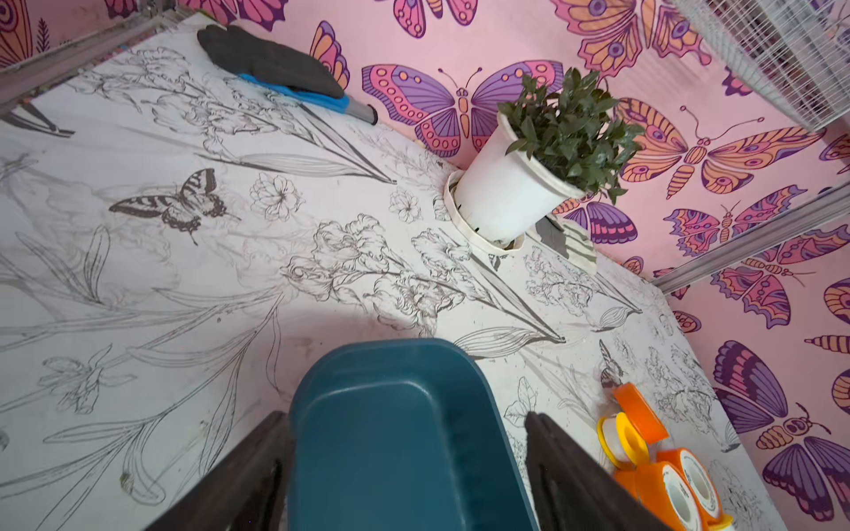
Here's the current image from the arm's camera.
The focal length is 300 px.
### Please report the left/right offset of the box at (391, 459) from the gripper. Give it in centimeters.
left: 1.6

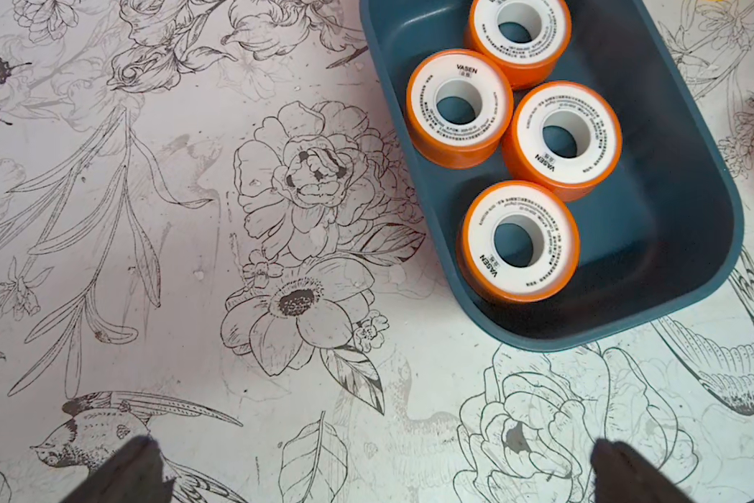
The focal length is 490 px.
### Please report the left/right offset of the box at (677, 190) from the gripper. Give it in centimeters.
right: 18.0

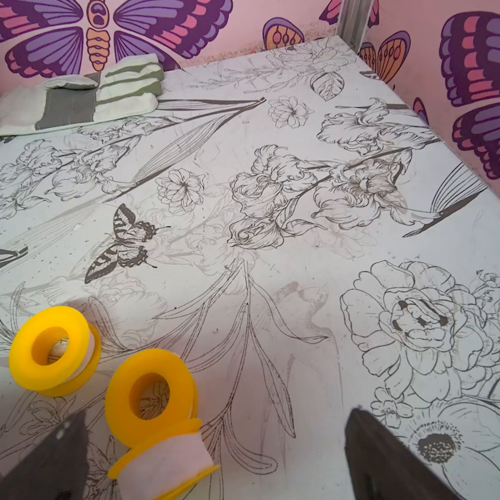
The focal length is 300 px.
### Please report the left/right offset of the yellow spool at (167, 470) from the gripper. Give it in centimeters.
left: 2.6

